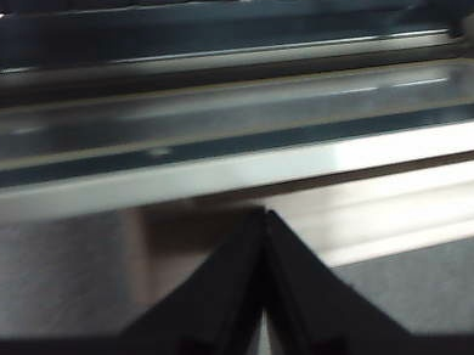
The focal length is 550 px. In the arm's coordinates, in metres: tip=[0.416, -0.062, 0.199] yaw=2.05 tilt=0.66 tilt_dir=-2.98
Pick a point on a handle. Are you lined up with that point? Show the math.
Handle: pixel (182, 241)
Going straight down, the gripper lands at: (183, 262)
Gap right in the image ≈ -0.014 m
Gap up in the image ≈ 0.004 m
Image right, in the arm's axes = (cos(yaw), sin(yaw)) = (cos(2.05), sin(2.05)) = (-0.461, 0.887)
Image up, in the arm's axes = (-sin(yaw), cos(yaw)) = (-0.887, -0.461)
Move = gap right * image right + gap up * image up = -0.014 * (-0.461, 0.887) + 0.004 * (-0.887, -0.461) = (0.003, -0.014) m
Target = tip + move = (0.416, -0.062) + (0.003, -0.014) = (0.419, -0.076) m
Distance to move = sqrt(0.003^2 + (-0.014)^2) = 0.014 m
Lined up (within 0.02 m)? 0.014 < 0.02, so yes
